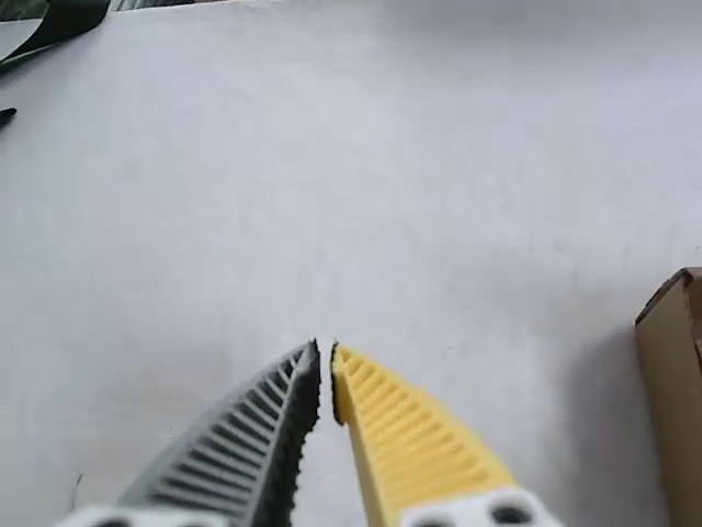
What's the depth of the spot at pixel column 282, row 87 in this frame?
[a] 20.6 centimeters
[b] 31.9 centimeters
[b] 31.9 centimeters

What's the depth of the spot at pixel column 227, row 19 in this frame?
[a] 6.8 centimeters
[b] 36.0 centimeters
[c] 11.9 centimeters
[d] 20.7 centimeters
[b] 36.0 centimeters

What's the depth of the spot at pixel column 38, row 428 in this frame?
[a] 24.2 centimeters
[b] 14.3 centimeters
[a] 24.2 centimeters

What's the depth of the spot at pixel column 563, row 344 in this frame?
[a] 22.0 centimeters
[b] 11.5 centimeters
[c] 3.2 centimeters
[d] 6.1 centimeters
[a] 22.0 centimeters

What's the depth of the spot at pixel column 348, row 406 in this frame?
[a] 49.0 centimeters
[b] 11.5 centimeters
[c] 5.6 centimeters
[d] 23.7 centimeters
[b] 11.5 centimeters

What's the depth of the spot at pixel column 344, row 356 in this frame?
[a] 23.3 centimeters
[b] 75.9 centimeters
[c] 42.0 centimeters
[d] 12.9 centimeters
[d] 12.9 centimeters

